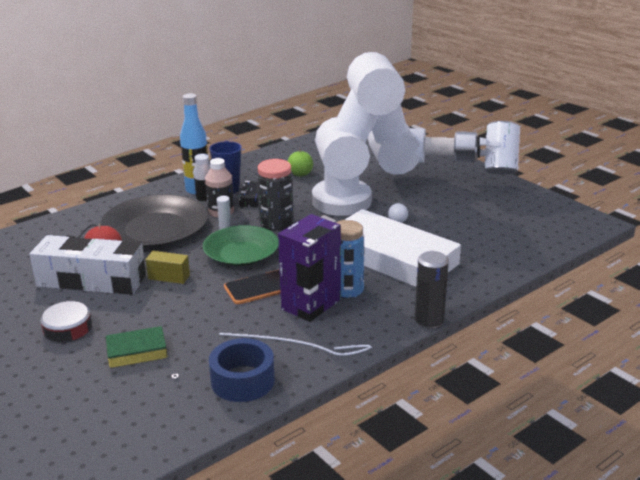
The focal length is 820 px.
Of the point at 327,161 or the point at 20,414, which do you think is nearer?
the point at 20,414

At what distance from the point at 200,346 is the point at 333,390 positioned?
0.830 ft

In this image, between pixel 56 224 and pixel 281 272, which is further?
pixel 56 224

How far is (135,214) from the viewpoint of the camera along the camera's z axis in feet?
6.021

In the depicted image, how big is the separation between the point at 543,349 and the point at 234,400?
179.6 cm

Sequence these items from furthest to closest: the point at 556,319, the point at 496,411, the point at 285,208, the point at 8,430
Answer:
the point at 556,319
the point at 496,411
the point at 285,208
the point at 8,430

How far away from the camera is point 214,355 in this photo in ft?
4.338

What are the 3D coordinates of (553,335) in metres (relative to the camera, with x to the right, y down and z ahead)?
(0.826, 0.338, 2.909)

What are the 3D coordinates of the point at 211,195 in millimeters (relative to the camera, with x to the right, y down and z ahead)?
(-239, -98, 1811)

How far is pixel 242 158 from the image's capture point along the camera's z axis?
2.111m

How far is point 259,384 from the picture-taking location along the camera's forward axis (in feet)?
4.236

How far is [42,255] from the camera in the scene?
5.098 feet

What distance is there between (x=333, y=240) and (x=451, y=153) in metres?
0.550

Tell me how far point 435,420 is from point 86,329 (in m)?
1.390

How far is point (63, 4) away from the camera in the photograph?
12.574 feet

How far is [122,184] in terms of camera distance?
13.173ft

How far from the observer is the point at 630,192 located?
3.878 meters
